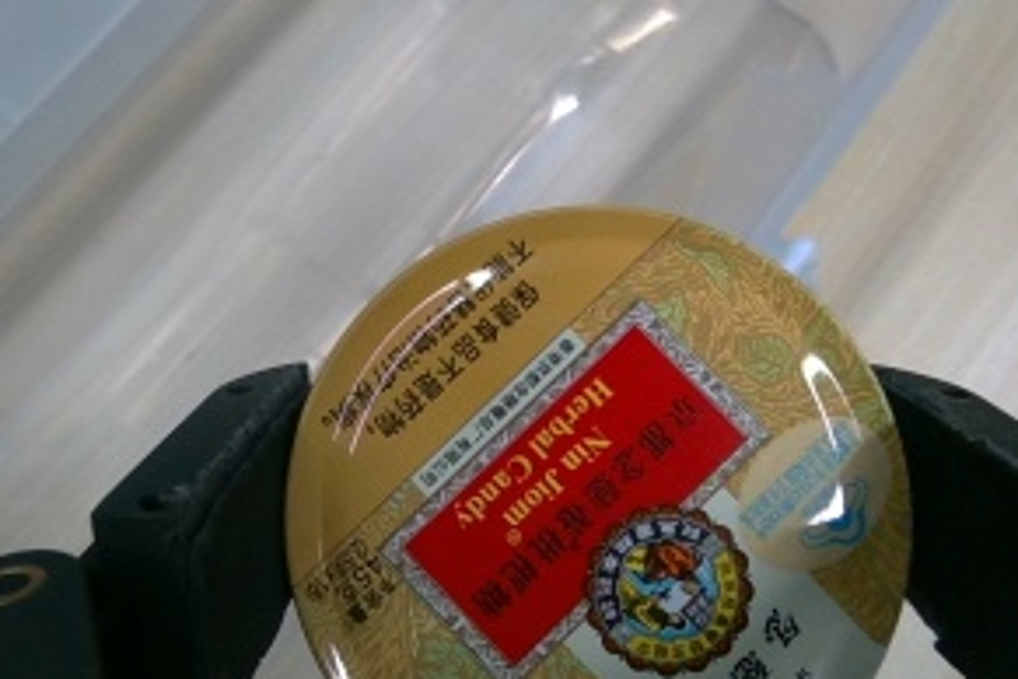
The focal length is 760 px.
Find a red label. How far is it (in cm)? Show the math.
Location: (624, 446)
Endpoints: (460, 605), (688, 383)
Apparent span = sqrt((688 - 460)^2 + (605 - 383)^2) = 318 px
Real span: about 3.3 cm
Depth = focal length * real span / apparent span = 760 * 3.3 / 318 = 7.9 cm
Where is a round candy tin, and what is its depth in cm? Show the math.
Location: (596, 519)
Endpoints: (292, 493), (904, 493)
Apparent span = 904 - 292 = 612 px
Real span: about 6.5 cm
Depth = focal length * real span / apparent span = 760 * 6.5 / 612 = 8.1 cm
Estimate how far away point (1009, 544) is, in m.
0.074
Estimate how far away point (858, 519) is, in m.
0.079
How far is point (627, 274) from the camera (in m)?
0.082
